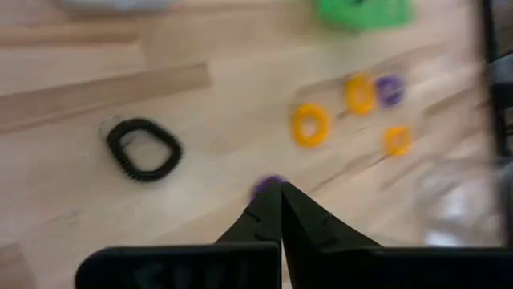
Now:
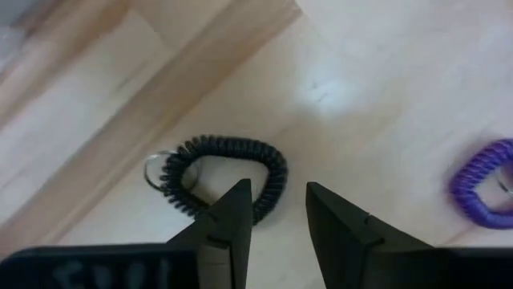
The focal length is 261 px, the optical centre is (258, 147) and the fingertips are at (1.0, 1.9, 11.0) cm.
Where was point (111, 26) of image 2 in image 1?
[120, 41]
